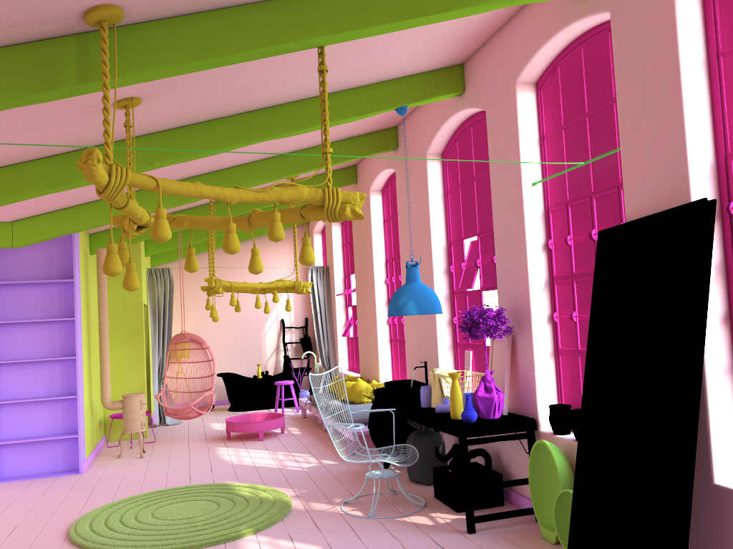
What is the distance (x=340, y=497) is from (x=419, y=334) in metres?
2.33

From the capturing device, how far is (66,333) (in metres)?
7.87

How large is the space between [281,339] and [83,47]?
10.8m

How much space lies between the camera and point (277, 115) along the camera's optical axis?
567 centimetres

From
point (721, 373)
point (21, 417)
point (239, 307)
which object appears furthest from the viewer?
point (239, 307)

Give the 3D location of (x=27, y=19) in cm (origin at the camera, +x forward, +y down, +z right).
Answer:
(307, -127, -164)

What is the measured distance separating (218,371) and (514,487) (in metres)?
9.00

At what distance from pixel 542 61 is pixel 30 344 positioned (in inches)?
261

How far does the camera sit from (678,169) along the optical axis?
3588mm

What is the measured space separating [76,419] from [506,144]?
19.9 feet

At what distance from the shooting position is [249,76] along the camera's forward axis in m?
4.76

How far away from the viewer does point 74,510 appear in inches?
240

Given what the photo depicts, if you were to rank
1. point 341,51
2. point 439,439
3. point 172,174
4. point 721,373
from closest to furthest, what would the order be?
point 721,373
point 341,51
point 439,439
point 172,174

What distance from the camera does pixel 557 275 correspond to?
5151 mm

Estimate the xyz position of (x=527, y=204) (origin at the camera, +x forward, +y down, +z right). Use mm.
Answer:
(5238, -636, 1326)

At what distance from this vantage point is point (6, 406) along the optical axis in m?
7.64

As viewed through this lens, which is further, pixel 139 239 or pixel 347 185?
pixel 347 185

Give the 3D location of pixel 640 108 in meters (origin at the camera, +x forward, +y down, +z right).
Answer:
(3.86, -1.06, 1.67)

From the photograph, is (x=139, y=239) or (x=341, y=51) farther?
(x=139, y=239)

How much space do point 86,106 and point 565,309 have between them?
12.7 ft

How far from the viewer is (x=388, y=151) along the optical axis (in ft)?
27.1

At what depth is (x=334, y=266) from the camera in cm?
1193

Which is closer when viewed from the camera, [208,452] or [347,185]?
[208,452]
